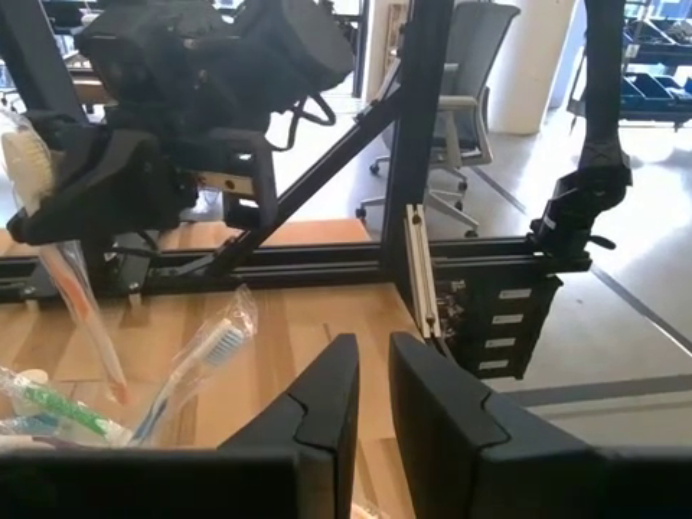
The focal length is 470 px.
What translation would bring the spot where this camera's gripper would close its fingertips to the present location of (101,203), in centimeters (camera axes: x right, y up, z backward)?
(-13.8, 5.0, -13.5)

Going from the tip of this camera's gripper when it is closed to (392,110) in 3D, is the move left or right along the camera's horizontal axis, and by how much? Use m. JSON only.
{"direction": "right", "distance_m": 0.041}

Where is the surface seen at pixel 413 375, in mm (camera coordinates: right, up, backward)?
(12, -21, -83)

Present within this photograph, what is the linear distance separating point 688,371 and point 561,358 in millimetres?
466

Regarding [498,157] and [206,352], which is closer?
[206,352]

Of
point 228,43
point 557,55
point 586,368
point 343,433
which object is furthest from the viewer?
point 557,55

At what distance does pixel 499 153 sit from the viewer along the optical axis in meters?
3.808

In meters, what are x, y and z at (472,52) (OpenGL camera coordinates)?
(0.602, 0.990, -2.247)

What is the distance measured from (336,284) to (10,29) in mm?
408

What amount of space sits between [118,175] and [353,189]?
106.35 inches

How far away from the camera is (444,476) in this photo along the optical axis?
0.229 ft

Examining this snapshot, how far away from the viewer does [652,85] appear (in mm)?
3978

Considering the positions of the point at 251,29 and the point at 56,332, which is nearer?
the point at 251,29

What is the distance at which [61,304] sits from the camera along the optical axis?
19.93 inches

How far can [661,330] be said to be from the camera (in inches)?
76.65

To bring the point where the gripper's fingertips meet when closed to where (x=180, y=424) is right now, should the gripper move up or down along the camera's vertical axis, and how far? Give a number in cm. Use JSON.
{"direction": "down", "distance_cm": 11.7}

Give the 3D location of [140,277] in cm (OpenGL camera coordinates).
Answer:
(-23.3, -2.0, -52.1)

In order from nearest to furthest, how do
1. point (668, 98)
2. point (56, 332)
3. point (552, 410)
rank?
point (56, 332)
point (552, 410)
point (668, 98)

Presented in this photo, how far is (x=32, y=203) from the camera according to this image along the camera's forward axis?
223 millimetres

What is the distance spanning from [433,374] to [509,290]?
22.87 inches

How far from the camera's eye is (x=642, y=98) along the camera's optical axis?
12.962ft

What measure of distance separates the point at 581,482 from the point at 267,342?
458 mm

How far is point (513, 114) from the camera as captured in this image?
12.817ft

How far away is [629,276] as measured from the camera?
2321mm

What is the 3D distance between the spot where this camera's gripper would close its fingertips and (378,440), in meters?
0.304

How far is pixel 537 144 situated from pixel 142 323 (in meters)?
4.179

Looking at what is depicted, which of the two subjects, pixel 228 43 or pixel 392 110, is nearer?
pixel 228 43
